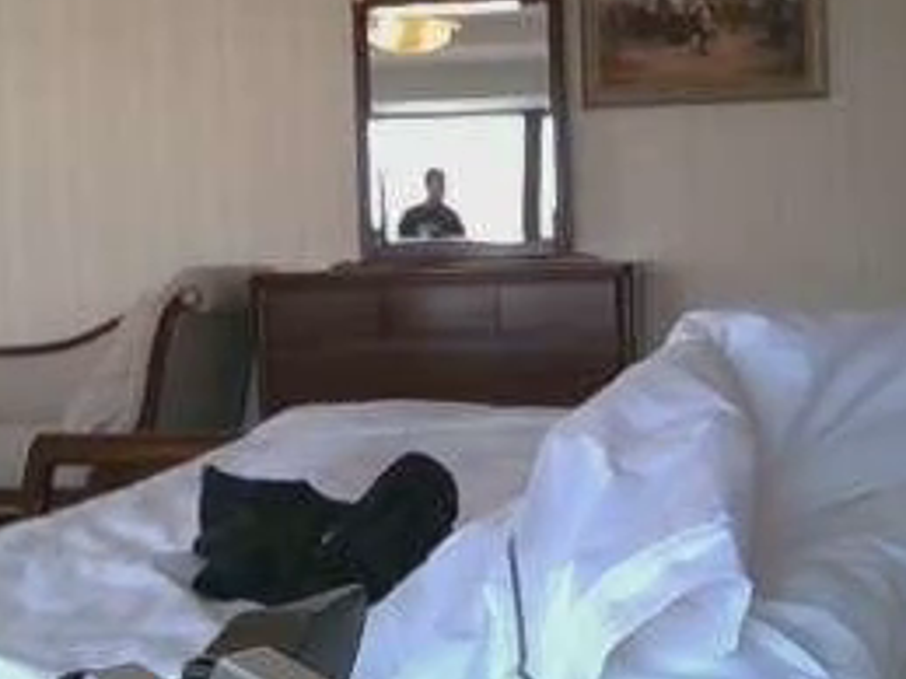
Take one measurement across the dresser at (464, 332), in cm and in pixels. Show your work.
True size ≈ 114.9 cm
Edges: (258, 340), (639, 327)
Size in pixels = sqrt((639 - 258)^2 + (340 - 327)^2) = 381 px
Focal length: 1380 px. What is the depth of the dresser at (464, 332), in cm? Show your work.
Depth = focal length * true size / size in pixels = 1380 * 114.9 / 381 = 416.2 cm
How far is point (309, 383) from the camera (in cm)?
414.1
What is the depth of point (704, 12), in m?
4.478
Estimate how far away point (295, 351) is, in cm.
414.7
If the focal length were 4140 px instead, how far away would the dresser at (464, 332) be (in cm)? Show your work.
Depth = focal length * true size / size in pixels = 4140 * 114.9 / 381 = 1248.5 cm
